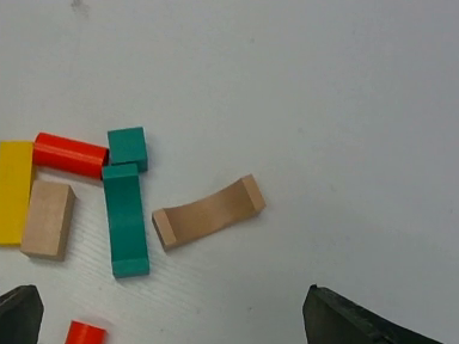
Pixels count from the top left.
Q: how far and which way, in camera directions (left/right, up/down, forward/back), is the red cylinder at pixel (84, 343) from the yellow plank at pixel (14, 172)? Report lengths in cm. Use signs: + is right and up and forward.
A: 5.4, -11.2, -3.2
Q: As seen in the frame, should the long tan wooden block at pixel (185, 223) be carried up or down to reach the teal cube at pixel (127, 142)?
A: up
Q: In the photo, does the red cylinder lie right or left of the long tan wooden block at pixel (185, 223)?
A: left
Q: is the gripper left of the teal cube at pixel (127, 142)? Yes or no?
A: no
